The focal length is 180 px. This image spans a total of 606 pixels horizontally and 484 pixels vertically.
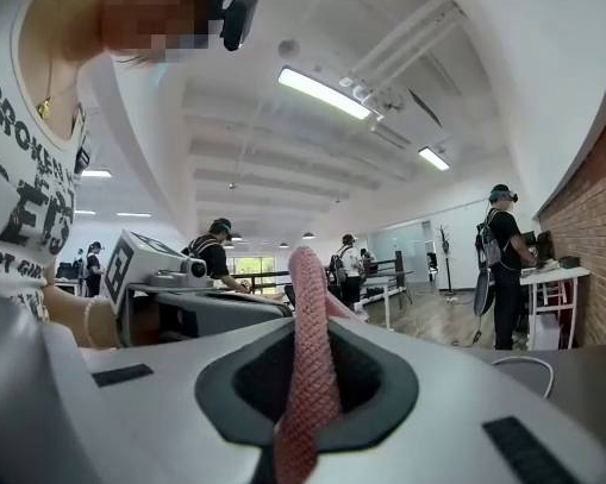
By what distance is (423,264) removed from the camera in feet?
15.390

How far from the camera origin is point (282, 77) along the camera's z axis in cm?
136.6

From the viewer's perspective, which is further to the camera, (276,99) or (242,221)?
(242,221)

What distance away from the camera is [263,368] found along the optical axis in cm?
6.4

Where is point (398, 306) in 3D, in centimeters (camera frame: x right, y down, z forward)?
(223.3, 156.9, 380.2)

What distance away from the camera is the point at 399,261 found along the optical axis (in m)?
4.897

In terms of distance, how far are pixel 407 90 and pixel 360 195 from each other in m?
4.047

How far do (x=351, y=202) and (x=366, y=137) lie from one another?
2.698 m

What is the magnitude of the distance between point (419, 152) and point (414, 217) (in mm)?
2447

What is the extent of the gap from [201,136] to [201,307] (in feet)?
12.533

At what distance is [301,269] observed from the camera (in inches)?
4.51

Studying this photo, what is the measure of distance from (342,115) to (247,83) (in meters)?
1.586

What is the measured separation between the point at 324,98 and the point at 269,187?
322.5cm

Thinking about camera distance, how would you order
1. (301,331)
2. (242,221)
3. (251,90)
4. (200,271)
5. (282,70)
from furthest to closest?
(242,221) → (251,90) → (282,70) → (200,271) → (301,331)

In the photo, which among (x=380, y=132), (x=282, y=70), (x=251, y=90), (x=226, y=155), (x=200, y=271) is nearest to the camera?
(x=200, y=271)

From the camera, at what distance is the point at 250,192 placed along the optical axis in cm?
492.7

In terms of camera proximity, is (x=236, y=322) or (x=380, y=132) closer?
(x=236, y=322)

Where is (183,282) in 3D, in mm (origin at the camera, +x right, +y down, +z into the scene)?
(-115, 40, 155)

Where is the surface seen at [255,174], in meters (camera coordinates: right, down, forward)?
(-1.231, -1.710, 4.260)

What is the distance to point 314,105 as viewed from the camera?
7.410ft

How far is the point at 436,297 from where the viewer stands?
12.286 feet

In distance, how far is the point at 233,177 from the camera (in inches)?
164.68

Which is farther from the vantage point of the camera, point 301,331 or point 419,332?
point 419,332
